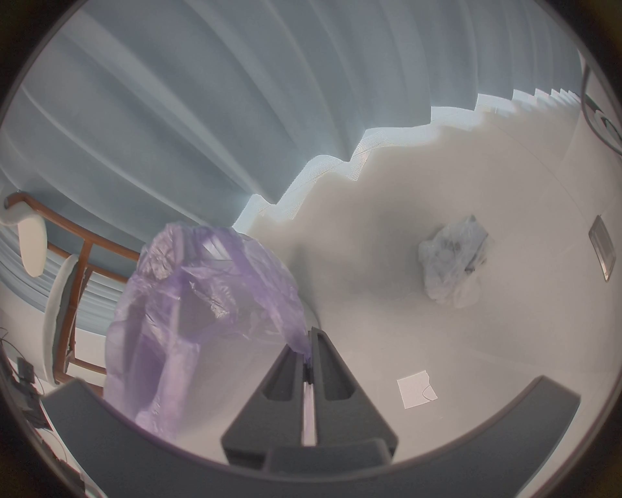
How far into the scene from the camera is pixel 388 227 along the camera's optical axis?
289 mm

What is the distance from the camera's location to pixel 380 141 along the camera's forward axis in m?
0.390

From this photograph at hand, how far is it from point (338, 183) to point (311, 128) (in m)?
0.146

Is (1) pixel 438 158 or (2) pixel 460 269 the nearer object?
(2) pixel 460 269

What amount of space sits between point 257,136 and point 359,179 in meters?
0.248

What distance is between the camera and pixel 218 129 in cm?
24.4

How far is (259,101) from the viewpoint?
27.1cm

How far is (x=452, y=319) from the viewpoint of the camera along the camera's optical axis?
0.180 meters

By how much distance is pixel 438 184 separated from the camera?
0.266 meters

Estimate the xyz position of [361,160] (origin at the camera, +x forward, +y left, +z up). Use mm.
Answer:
(394, -133, 232)

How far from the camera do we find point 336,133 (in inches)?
12.12

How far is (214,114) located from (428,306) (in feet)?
1.559

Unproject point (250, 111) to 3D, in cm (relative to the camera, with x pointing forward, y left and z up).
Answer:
(26.9, 12.2, 27.9)

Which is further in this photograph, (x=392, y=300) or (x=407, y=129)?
(x=407, y=129)

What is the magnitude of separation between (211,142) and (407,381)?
499mm

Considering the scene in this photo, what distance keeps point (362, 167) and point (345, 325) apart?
35.7cm

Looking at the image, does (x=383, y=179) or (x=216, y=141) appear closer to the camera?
(x=216, y=141)

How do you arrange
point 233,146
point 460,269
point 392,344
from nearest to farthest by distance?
1. point 460,269
2. point 392,344
3. point 233,146

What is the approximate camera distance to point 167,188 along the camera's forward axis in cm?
31.0

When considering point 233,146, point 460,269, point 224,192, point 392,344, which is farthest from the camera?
point 224,192

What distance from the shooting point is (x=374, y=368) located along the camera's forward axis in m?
0.205

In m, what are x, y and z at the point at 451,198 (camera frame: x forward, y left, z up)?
(0.243, -0.257, 0.092)

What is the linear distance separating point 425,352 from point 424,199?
259 millimetres
